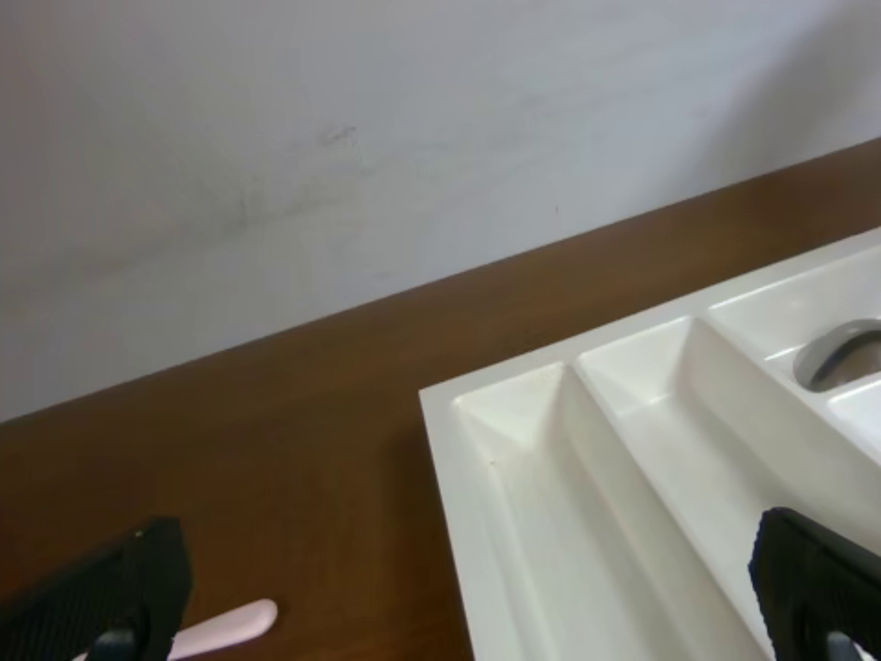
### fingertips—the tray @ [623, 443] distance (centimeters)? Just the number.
21.9

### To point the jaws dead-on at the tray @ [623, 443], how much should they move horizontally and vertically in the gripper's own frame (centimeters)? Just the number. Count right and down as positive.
(7.4, 11.0)

